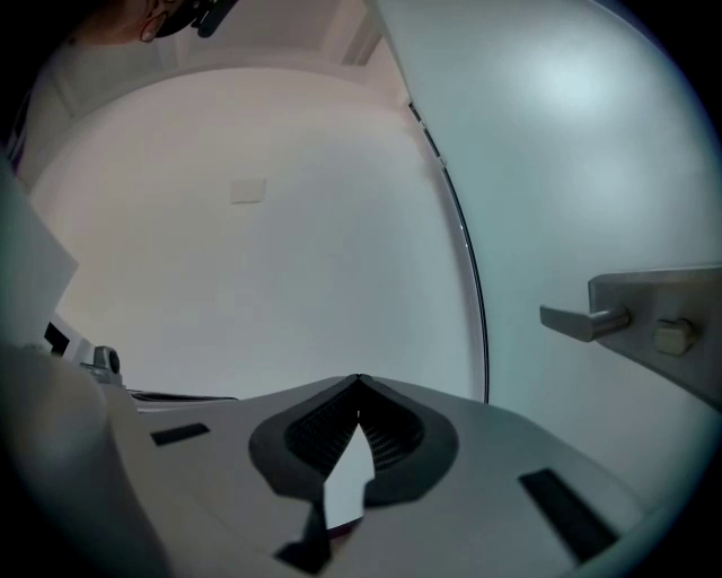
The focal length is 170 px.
Straight-line distance, the point at [289, 371] to the small plate at [247, 190]: 56 centimeters.
Looking at the point at [454, 371] and the small plate at [247, 190], the one further back is the point at [454, 371].
The depth of the point at [352, 150] is 61 centimeters.
Of the pair the point at [337, 207] and the point at [447, 338], the one farther out is the point at [447, 338].
